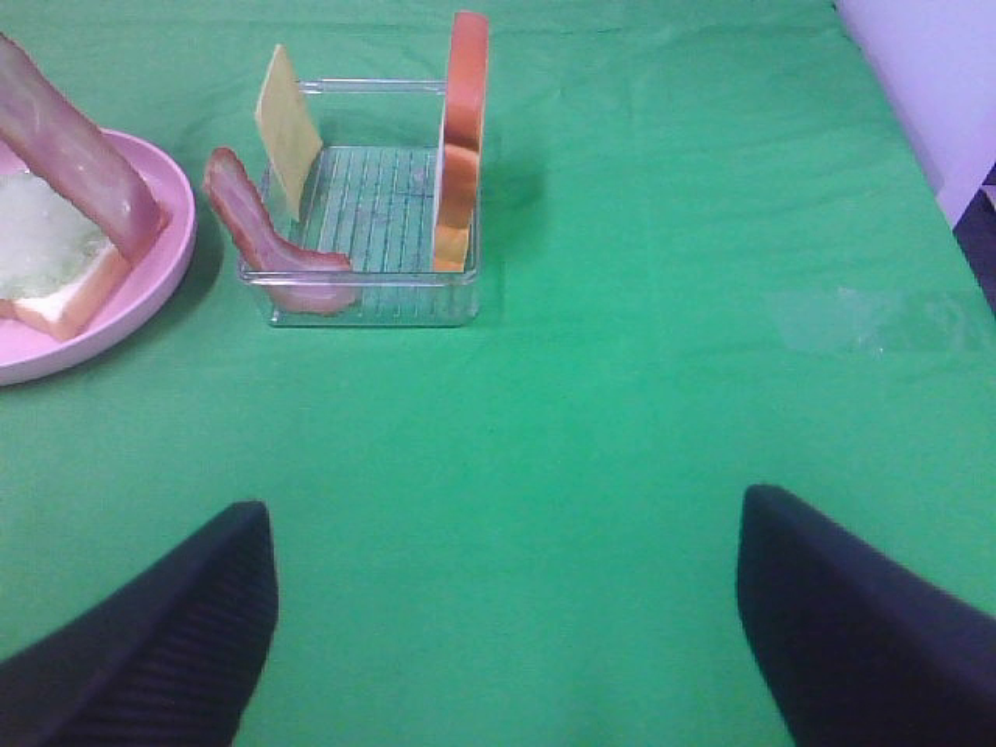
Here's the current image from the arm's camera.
the bacon strip at (42, 128) horizontal offset from tool tip (inches; use signs: + is right): -9.0
the plate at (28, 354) left/right from fingers (inches; use signs: + is right): -10.0
forward reach from fingertips to the plate (inches): 12.3
end effector to the bacon strip at (42, 128) axial (inches): 12.7
the bacon strip at (42, 128) vert. offset from the tool axis, wrist cam (inches; count down as positive): -1.3
